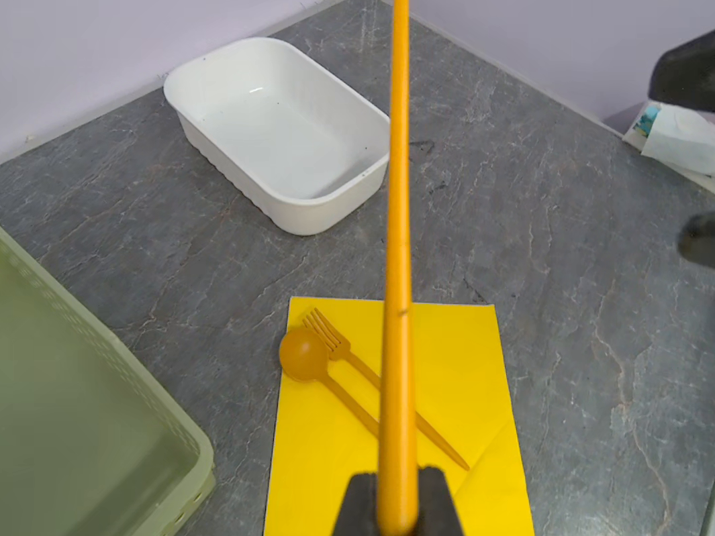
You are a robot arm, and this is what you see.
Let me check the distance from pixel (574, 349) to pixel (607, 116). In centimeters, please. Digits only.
41.7
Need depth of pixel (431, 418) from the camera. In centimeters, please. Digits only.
38.5
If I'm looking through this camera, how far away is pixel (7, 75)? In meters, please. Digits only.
0.488
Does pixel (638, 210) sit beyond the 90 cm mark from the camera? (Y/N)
N.
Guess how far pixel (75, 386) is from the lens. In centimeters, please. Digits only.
37.9
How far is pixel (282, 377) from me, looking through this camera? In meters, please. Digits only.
0.395
